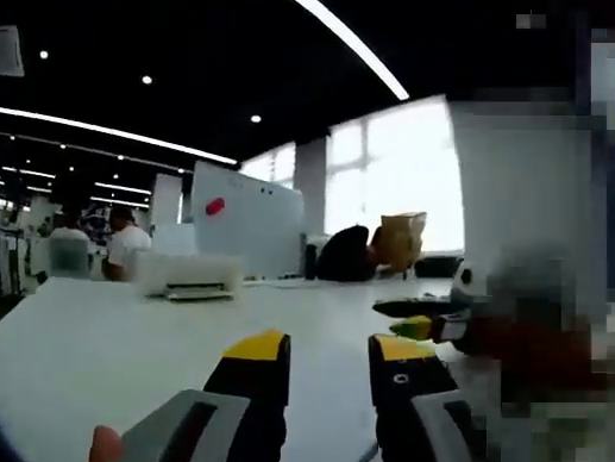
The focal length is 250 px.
closer one (the white printer at 186,275, the whiteboard at 245,219): The white printer.
spatial distance the white printer at 186,275 to the whiteboard at 245,219: 0.66 m.
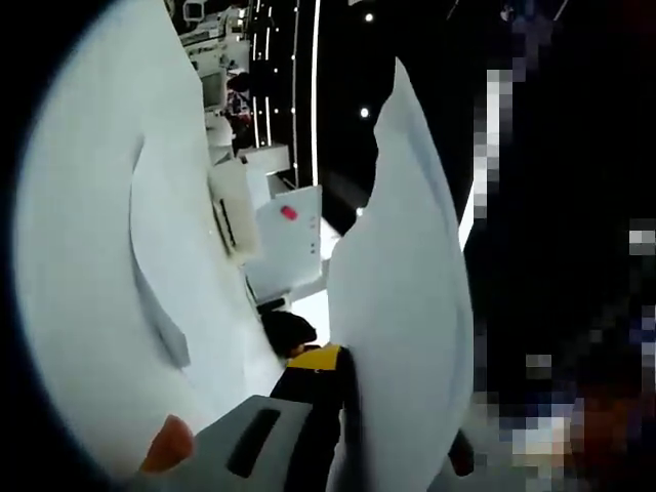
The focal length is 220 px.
closer one (pixel 205,385, pixel 318,86): Pixel 205,385.
spatial distance pixel 318,86 to pixel 205,385: 4.41 m.
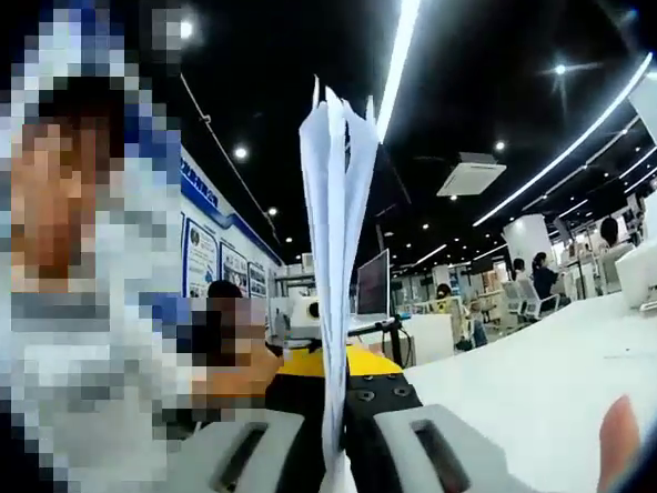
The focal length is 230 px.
closer one (pixel 411,272, the monitor at 373,284): The monitor at 373,284.
spatial distance the monitor at 373,284 to pixel 249,258: 3.23 m.
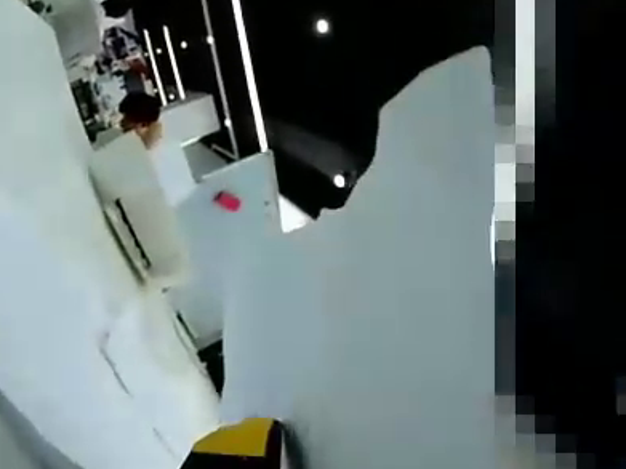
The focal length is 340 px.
closer one (pixel 231,167, pixel 124,178): Pixel 124,178.
spatial distance pixel 69,204 to pixel 124,178: 0.34 m.
